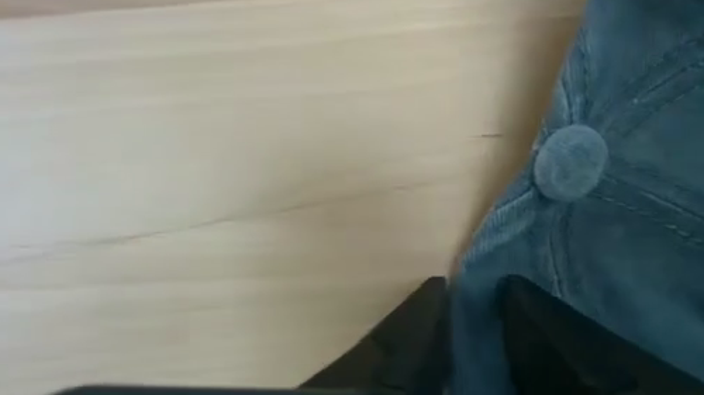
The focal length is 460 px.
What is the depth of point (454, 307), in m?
0.10
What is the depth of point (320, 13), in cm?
9.7
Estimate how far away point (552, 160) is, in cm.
10.4
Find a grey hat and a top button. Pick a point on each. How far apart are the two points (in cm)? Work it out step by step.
Grey hat: at (677, 212), depth: about 11.2 cm
Top button: at (572, 158), depth: about 10.5 cm
Difference in the image plane: about 3.1 cm
Depth difference = 11.2 - 10.5 = 0.7 cm
Straight-line distance = sqrt(difference in the image plane^2 + depth difference^2) = sqrt(3.1^2 + 0.7^2) = 3.2 cm
